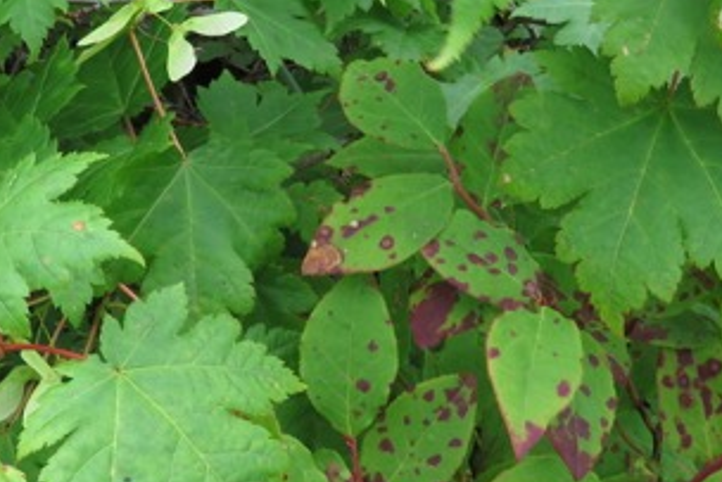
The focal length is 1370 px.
Sanity check: how long is the leaf with brown spots @ <350, 354> really? Use millimeters. Answer in JSON.
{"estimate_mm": 45}
Check whether the width of the leaf with brown spots @ <350, 354> is under 60 millimetres. Answer in JSON.
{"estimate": true}
Depth of the leaf with brown spots @ <350, 354> from the viewer? Use millimeters. Answer in JSON.
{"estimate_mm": 393}
